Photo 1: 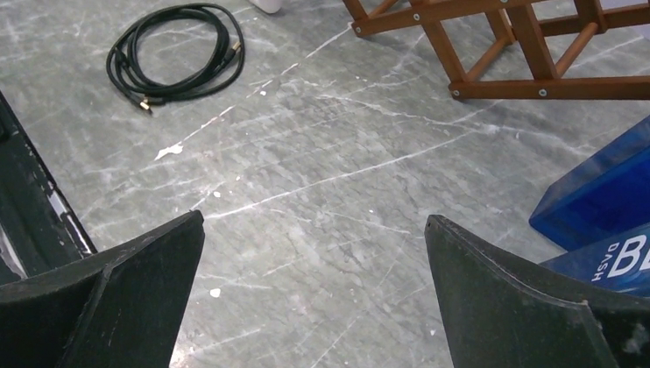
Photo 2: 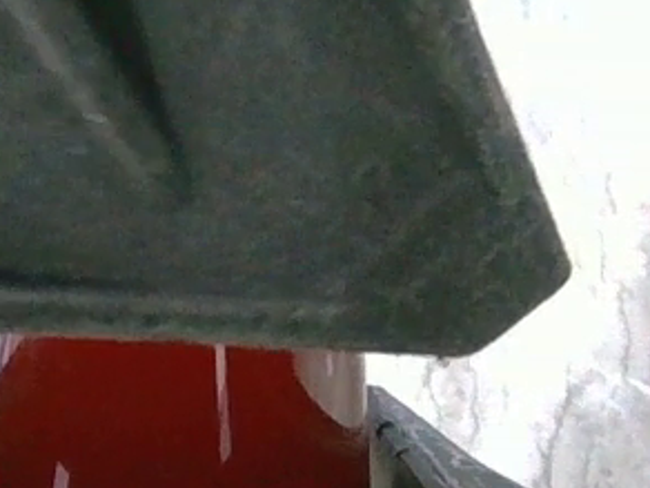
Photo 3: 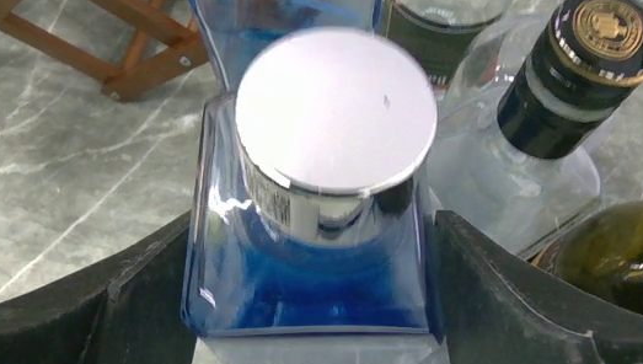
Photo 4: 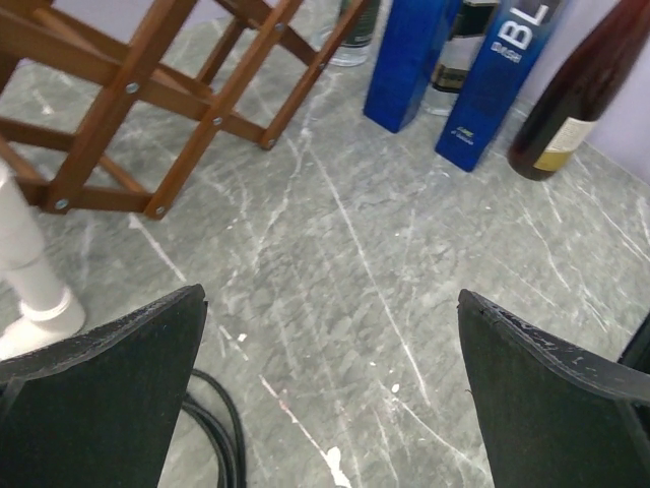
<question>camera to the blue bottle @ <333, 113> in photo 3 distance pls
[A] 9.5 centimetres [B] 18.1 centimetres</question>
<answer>A</answer>
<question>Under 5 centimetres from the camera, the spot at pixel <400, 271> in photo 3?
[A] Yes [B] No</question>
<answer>B</answer>
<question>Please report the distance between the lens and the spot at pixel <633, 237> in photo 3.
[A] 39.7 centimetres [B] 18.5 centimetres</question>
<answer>B</answer>
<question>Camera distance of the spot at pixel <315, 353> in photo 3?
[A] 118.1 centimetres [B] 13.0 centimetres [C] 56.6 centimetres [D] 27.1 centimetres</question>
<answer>B</answer>
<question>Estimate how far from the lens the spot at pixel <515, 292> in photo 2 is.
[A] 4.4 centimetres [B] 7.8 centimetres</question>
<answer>B</answer>
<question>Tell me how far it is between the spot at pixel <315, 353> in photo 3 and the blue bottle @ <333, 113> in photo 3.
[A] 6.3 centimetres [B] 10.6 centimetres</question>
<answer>A</answer>
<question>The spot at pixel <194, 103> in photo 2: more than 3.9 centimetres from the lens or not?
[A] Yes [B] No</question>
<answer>A</answer>
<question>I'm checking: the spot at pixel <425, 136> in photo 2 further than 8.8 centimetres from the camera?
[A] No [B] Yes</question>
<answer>A</answer>
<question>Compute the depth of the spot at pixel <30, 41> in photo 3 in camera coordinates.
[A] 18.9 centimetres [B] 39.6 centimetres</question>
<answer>B</answer>
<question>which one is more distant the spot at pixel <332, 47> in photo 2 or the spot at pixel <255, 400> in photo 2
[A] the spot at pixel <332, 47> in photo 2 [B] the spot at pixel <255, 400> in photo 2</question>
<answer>B</answer>
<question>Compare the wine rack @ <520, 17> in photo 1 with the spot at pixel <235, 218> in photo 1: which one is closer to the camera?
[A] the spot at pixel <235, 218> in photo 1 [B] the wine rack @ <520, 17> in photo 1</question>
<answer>B</answer>
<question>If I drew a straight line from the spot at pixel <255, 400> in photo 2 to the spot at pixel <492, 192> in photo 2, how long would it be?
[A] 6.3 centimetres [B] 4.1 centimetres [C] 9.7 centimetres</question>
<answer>B</answer>
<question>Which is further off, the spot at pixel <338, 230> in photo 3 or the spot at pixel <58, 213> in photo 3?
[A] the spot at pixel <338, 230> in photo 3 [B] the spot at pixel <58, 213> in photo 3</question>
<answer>B</answer>
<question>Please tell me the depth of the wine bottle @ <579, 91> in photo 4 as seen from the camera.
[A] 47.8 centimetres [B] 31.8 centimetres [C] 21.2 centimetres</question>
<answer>A</answer>
